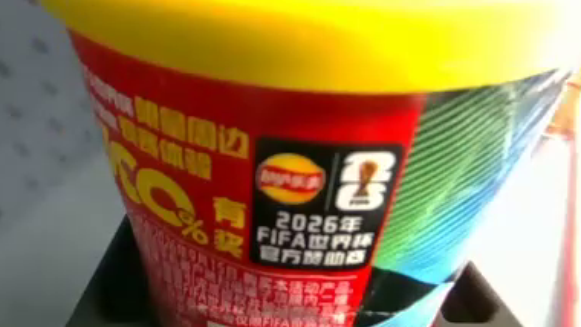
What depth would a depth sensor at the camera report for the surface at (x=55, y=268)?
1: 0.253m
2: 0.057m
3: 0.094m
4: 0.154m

1

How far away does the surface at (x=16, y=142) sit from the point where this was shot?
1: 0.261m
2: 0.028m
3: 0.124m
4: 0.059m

1

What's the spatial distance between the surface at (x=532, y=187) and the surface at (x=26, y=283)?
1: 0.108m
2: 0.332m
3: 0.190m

2

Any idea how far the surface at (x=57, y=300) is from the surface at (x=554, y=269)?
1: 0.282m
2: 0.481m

1

